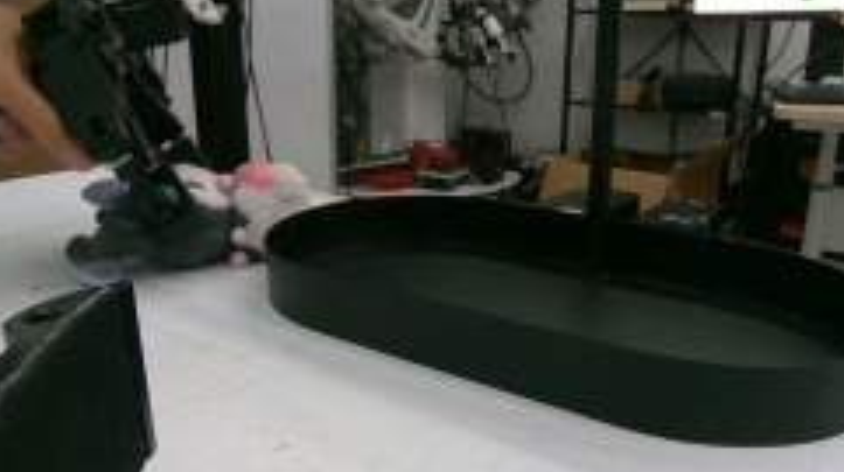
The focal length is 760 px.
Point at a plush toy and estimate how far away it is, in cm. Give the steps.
Position in the image: (264, 183)
Edge pixels: (236, 214), (306, 205)
Size in pixels = sqrt((306 - 236)^2 + (214 - 205)^2) = 71 px
Real size ≈ 4.2 cm
Depth = focal length * real size / size in pixels = 760 * 4.2 / 71 = 45.0 cm
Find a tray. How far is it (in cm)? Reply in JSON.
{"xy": [709, 340], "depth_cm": 33.6}
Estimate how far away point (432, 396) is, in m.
0.29
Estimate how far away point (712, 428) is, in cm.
25.3
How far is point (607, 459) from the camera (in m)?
0.25
